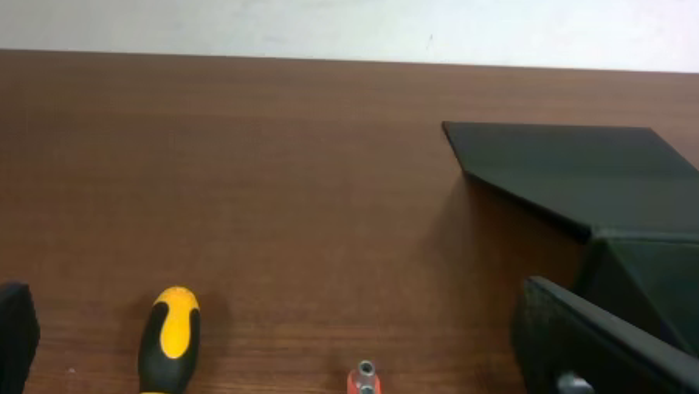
How much farther forward along the approach axis is the yellow-and-black screwdriver than the fingertips?
=> 0.107 meters
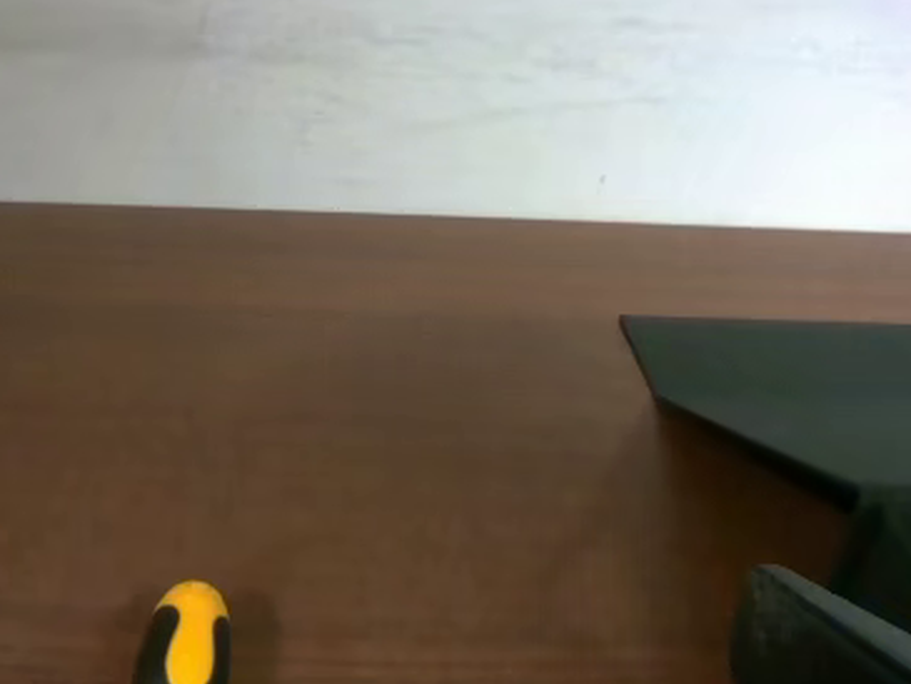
How much farther forward along the approach axis is the yellow-and-black screwdriver than the fingertips?
=> 0.107 meters
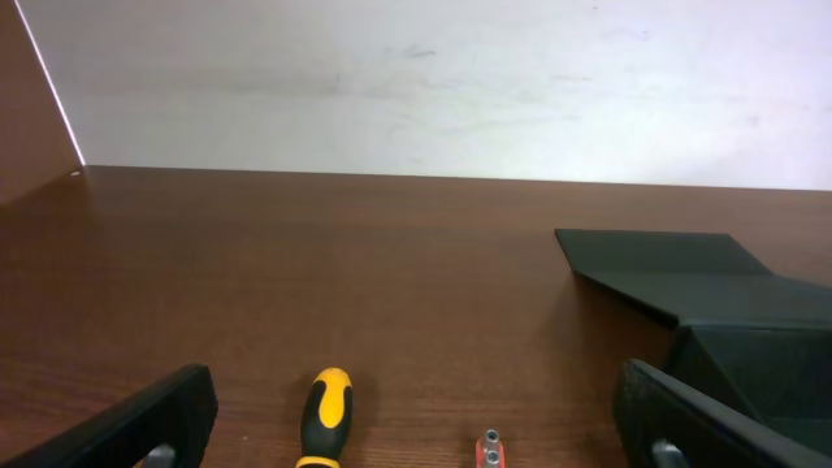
How much farther forward along the approach axis is the yellow-and-black screwdriver than the fingertips?
=> 0.107 meters
